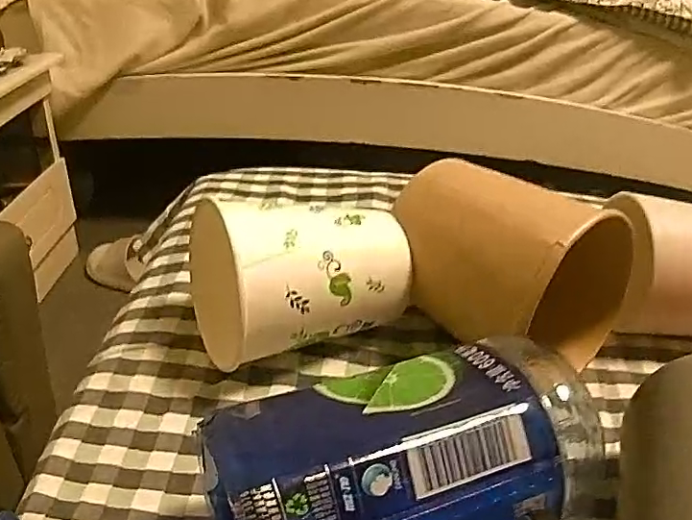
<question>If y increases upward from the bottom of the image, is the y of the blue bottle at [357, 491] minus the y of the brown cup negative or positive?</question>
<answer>negative</answer>
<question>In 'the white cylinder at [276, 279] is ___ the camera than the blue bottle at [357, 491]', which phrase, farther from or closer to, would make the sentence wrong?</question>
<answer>closer to</answer>
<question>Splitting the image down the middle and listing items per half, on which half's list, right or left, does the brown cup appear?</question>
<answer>right</answer>
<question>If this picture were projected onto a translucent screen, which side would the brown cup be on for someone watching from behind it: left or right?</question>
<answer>left</answer>
